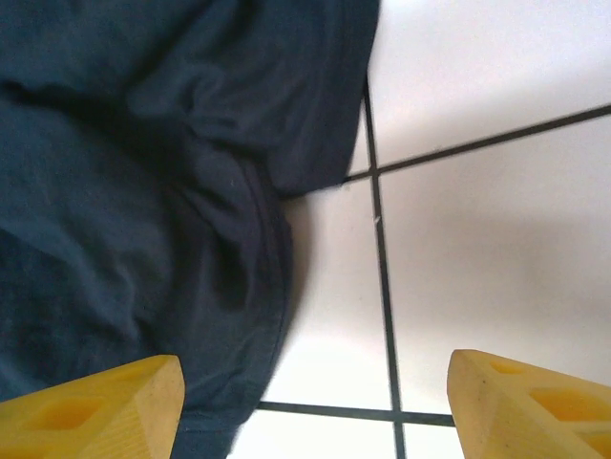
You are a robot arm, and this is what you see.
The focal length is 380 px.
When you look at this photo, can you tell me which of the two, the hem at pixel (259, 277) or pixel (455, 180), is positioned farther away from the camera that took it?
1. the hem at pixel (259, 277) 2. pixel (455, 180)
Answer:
1.
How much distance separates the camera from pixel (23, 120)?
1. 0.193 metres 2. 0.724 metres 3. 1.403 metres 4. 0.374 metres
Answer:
1.
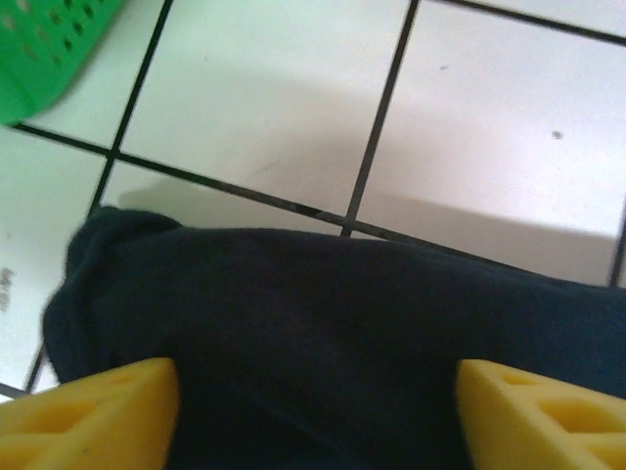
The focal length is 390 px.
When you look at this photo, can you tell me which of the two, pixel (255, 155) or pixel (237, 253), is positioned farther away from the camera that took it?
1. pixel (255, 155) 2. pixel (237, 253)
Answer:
1.
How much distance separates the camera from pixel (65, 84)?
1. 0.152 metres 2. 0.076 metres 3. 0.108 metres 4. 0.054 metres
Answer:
1.
